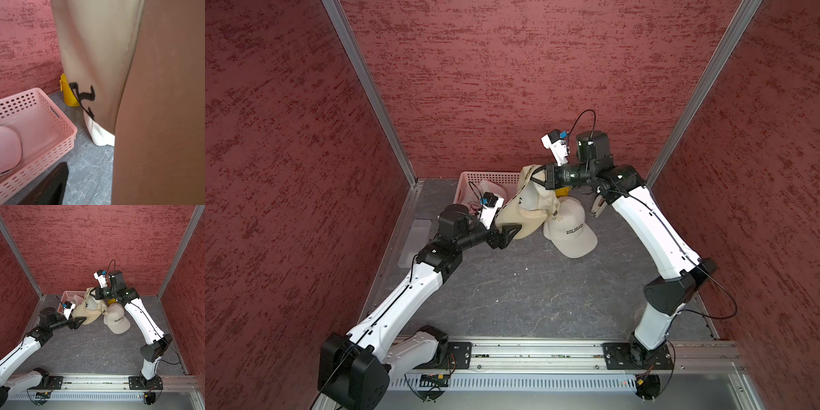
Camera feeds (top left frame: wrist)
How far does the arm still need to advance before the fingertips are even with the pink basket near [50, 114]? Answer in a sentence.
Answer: Along where the gripper points, the separation between its tips and the pink basket near [50, 114] is 30.5 centimetres.
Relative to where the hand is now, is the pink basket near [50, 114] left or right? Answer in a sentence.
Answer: To center on the pink basket near [50, 114], the arm must translate left.
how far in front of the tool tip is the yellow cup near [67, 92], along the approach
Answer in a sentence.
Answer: The forward offset of the yellow cup near [67, 92] from the gripper's fingertips along the gripper's pointing direction is 37.3 centimetres.
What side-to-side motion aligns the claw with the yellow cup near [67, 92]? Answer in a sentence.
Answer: The off-center distance of the yellow cup near [67, 92] from the gripper centerline is 18.8 centimetres left.
